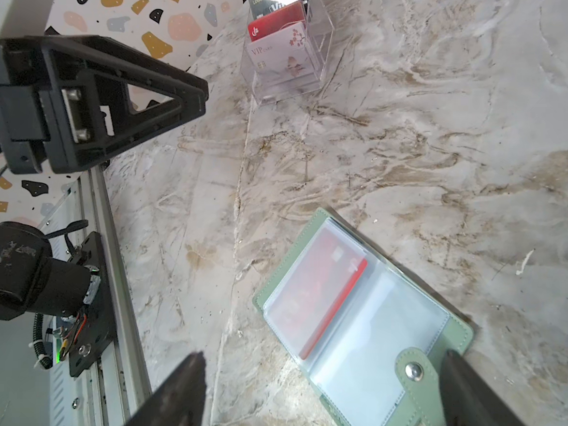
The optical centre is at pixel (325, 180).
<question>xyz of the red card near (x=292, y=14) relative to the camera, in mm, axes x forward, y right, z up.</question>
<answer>(392, -36, 190)</answer>
